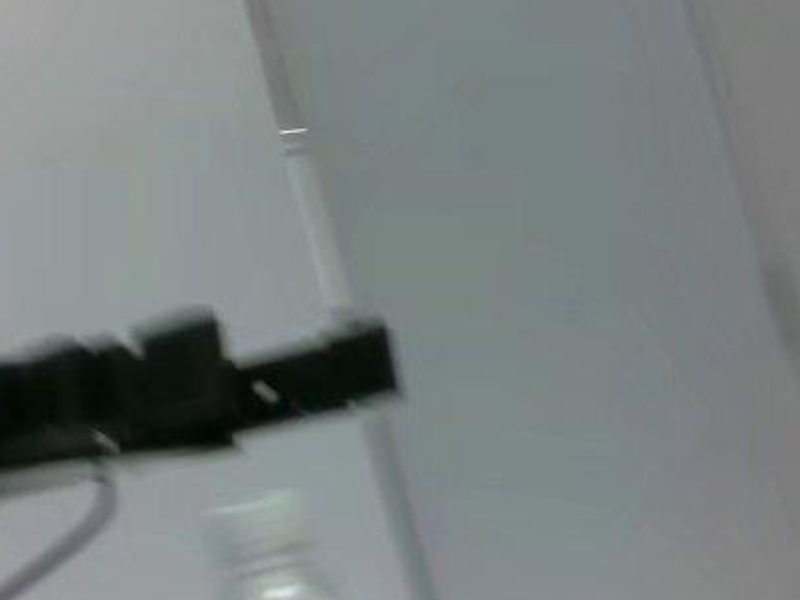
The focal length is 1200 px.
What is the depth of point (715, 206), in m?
0.629
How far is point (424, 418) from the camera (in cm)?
88.1
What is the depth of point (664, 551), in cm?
70.7
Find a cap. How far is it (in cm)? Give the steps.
Position in the image: (250, 531)
Opposite edges: (213, 541), (303, 515)
Apparent size = √((303 − 213)² + (541 − 515)²) = 94 px
Actual size ≈ 3.2 cm
Distance = focal length × actual size / apparent size = 1200 × 3.2 / 94 = 40.9 cm
